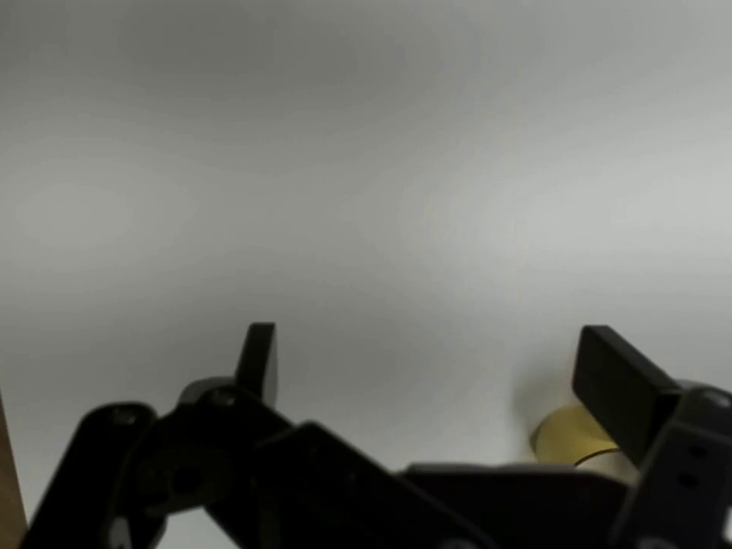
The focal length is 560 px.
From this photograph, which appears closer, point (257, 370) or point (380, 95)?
point (257, 370)

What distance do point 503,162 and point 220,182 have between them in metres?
0.236

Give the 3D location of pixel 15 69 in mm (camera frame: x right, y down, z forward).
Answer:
(-299, -176, 458)

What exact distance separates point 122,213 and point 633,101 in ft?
1.409

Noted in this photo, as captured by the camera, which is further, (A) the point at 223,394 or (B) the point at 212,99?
(B) the point at 212,99

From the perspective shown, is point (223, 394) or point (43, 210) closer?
point (223, 394)

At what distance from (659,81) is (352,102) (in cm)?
23.0

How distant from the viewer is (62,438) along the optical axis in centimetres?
55.7

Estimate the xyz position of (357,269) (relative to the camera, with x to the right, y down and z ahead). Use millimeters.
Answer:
(-8, -4, 489)

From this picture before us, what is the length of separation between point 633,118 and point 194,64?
34.7 cm

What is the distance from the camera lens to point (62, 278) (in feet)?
1.667

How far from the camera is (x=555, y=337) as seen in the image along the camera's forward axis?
49.7 cm

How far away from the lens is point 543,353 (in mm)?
501

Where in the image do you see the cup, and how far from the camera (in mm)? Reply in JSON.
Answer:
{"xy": [567, 436], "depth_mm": 468}

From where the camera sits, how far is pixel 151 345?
1.710ft

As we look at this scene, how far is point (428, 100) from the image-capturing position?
448 mm

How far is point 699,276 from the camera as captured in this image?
476mm

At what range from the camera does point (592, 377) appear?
156 millimetres
